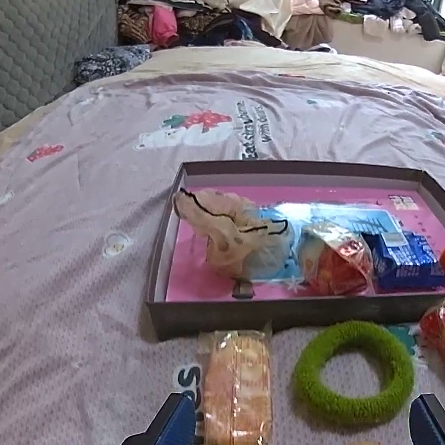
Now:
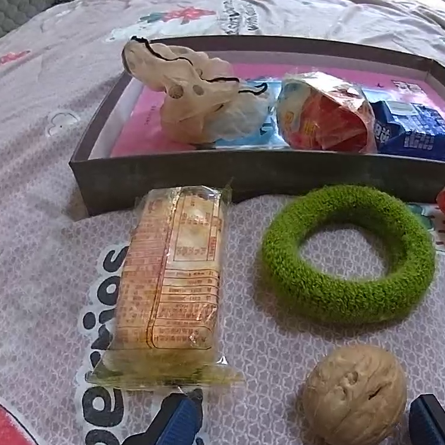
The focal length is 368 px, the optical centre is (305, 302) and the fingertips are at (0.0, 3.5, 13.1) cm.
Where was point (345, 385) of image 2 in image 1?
out of view
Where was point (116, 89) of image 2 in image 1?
[163, 222]
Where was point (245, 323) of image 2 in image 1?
[287, 425]
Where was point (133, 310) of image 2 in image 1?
[218, 424]
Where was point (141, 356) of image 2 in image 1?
out of view
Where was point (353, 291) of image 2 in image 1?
[357, 405]
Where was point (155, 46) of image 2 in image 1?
[201, 198]
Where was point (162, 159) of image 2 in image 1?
[219, 304]
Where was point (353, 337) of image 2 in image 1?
[359, 433]
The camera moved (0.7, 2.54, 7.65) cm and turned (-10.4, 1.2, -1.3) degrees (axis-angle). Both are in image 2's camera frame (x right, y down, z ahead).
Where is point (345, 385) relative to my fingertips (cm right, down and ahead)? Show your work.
Match in image 1: out of view, so can't triangulate
Depth ≈ 10.5 cm
Right of the camera = (x - centre x) * depth / focal length = (345 - 305) * 10.5 / 368 = 1.1 cm
Down from the camera = (y - centre y) * depth / focal length = (385 - 302) * 10.5 / 368 = 2.4 cm
Offset = (right, down, depth) - fingertips = (1.1, 2.4, 10.5) - (0.0, 3.5, 13.1) = (1.1, -1.1, -2.6) cm
Is that point where the fingertips would close? maybe
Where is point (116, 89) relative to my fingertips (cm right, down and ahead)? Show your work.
Match in image 1: (163, 222)
Lens distortion: too large to triangulate
Depth ≈ 20.4 cm
Right of the camera ≈ -13.5 cm
Down from the camera ≈ -15.2 cm
Offset = (right, down, depth) - fingertips = (-13.5, -15.2, 20.4) - (0.0, 3.5, 13.1) = (-13.5, -18.7, 7.3) cm
Is that point where the fingertips would close? no
